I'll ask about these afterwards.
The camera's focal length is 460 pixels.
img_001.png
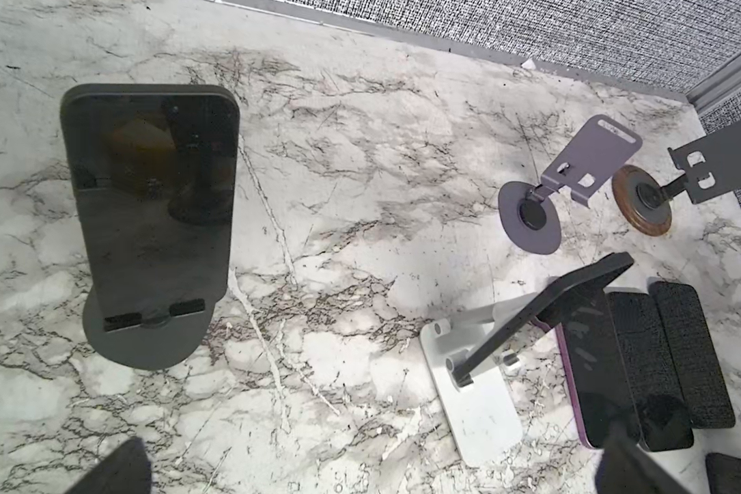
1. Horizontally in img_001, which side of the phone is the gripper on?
Right.
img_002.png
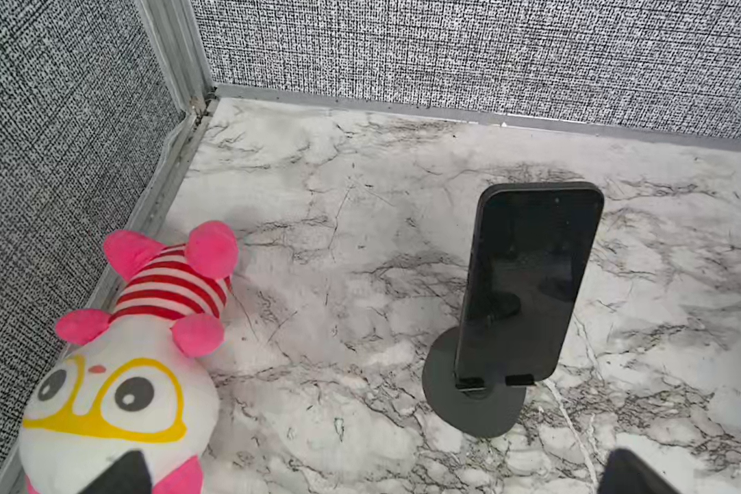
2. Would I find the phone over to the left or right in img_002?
Right.
